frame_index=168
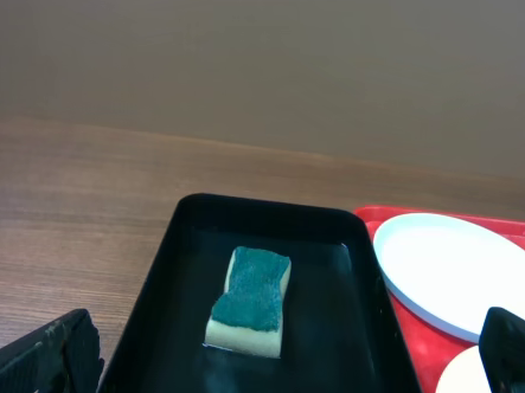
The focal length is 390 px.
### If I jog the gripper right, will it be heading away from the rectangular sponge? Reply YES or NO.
YES

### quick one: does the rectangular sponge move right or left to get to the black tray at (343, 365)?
right

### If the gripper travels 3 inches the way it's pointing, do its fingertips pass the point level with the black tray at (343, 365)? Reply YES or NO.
NO

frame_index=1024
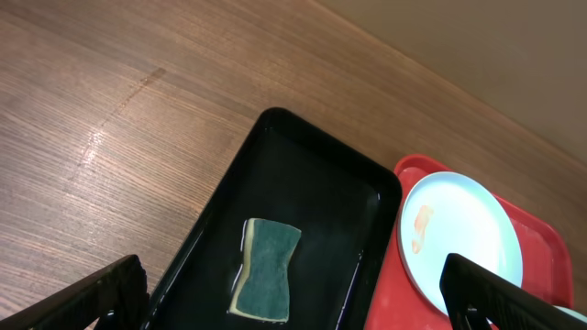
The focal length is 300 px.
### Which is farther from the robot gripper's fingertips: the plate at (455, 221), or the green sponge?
the plate

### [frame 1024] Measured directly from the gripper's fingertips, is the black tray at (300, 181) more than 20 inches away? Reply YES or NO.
NO

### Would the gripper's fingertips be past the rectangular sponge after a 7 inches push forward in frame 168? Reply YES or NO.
YES

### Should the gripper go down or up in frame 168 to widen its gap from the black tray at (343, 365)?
up

